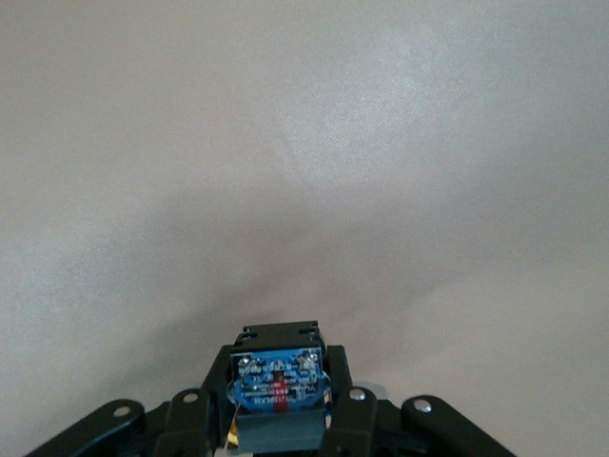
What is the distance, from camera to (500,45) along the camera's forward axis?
0.199m

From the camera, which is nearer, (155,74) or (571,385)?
(155,74)

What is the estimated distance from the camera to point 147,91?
202 mm

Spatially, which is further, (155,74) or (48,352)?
(48,352)

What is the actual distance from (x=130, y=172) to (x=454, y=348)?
21.9cm

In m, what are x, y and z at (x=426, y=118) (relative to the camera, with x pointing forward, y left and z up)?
(0.205, -0.067, 0.062)

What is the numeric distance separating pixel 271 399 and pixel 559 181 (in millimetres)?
198

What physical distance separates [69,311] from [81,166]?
0.088 metres

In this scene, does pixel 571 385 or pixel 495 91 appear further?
pixel 571 385

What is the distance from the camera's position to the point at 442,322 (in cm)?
22.2

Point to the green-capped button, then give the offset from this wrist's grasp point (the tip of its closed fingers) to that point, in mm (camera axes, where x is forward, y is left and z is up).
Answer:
(277, 382), offset (-34, -1, 6)

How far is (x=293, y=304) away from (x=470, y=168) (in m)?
0.129

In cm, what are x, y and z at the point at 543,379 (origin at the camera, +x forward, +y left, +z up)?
(22.8, -14.9, -9.4)

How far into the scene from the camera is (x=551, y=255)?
0.217 m

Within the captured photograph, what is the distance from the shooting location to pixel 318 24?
0.197 m

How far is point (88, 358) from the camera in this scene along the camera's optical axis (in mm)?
225

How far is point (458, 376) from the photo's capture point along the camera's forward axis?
0.746 feet

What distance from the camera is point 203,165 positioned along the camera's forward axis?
0.208 metres
